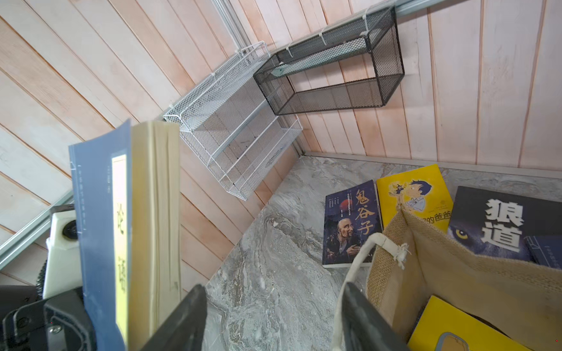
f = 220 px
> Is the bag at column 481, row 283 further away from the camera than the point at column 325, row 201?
Nope.
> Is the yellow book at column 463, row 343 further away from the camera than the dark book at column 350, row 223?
Nope.
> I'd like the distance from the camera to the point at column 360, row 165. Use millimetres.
723 millimetres.
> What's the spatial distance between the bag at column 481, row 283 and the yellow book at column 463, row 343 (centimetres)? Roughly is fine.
14 centimetres.
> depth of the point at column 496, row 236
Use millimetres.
395 millimetres.
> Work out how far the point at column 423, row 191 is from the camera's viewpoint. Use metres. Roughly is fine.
0.53 metres.
